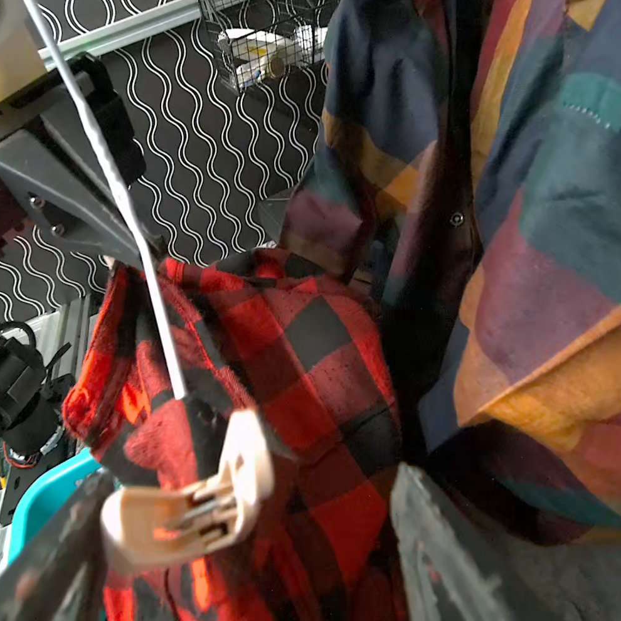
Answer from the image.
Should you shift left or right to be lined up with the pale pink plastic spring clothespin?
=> Left.
